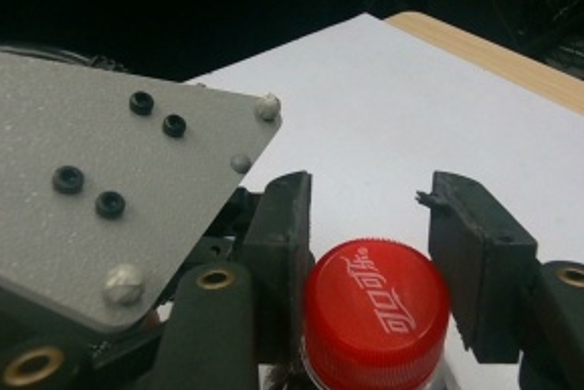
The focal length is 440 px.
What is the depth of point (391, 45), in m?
0.55
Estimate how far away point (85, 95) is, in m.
0.07
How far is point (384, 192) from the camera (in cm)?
36.1
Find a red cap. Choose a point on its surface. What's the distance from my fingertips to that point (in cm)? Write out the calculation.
Where the fingertips would meet: pixel (367, 207), depth ≈ 11.2 cm
Red cap: pixel (376, 298), depth ≈ 9.7 cm
Forward = object depth − fingertip depth = 9.7 − 11.2 = -1.5 cm
Right of the fingertips ≈ 0.1 cm
Down from the fingertips ≈ 1.9 cm
Distance = √(forward² + right² + down²) = √((-1.5)² + 0.1² + 1.9²) = 2.4 cm
